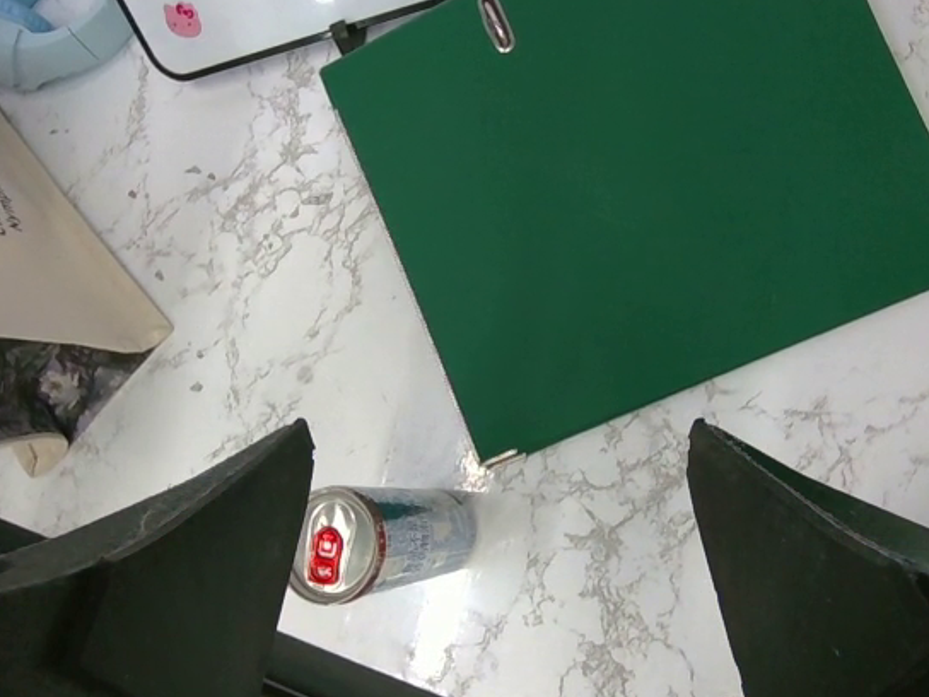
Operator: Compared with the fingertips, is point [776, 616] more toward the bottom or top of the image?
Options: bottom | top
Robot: bottom
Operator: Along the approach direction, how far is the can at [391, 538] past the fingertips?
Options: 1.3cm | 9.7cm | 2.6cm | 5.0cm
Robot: 5.0cm
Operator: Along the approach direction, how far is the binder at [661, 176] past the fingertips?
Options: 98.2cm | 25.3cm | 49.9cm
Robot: 25.3cm
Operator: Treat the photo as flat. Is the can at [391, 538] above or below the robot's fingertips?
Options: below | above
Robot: below
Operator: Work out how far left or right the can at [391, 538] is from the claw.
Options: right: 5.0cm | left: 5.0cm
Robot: left: 5.0cm
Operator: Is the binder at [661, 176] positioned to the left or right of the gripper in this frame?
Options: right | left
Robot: right
